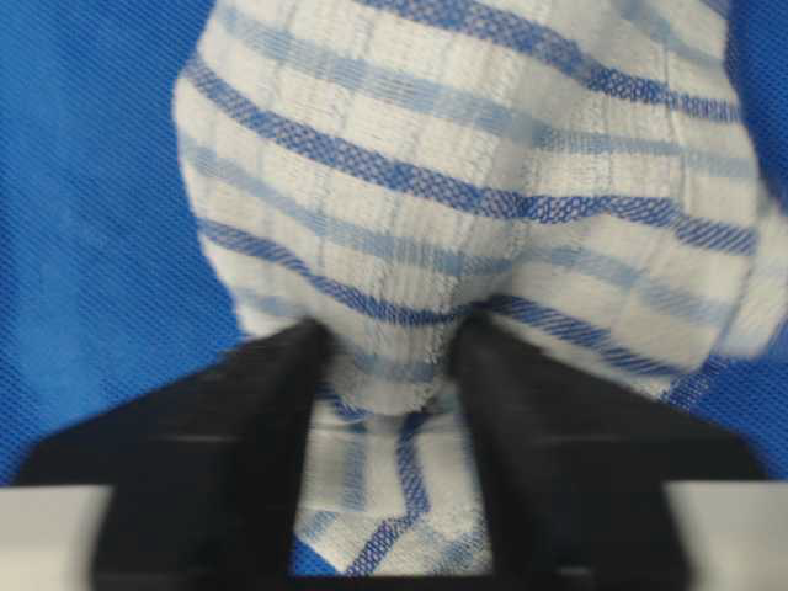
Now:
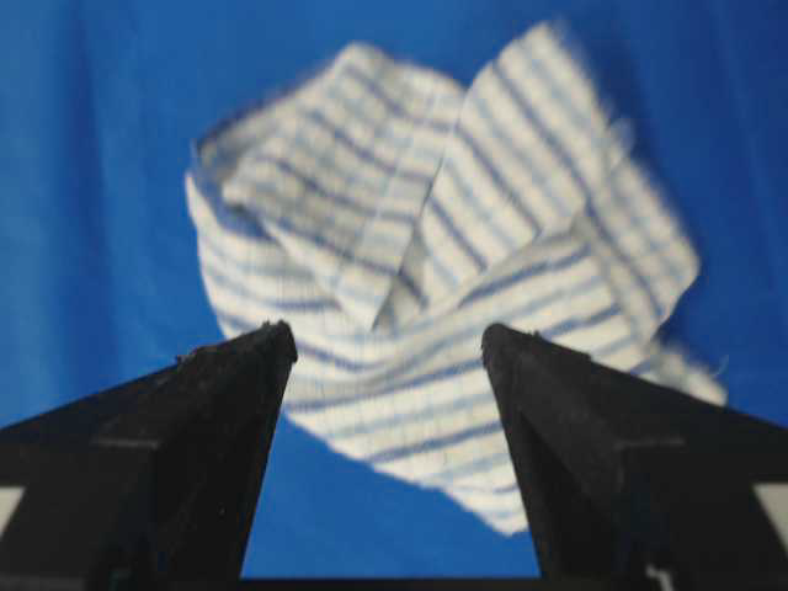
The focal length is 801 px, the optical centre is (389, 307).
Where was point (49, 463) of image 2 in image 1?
on the gripper
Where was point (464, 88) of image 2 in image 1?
out of view
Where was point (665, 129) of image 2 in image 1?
out of view
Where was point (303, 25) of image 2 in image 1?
out of view
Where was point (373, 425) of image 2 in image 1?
hidden
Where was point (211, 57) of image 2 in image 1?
out of view
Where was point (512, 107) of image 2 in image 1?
out of view
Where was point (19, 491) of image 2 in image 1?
on the gripper
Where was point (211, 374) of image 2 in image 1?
on the gripper
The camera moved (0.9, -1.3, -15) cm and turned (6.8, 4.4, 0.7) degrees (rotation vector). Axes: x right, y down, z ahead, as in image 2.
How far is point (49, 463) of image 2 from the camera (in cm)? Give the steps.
In image 1: it moves with the camera, so can't triangulate
Depth ≈ 8.4 cm
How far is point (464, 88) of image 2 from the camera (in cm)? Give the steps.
In image 1: out of view, so can't triangulate
Depth ≈ 35.5 cm
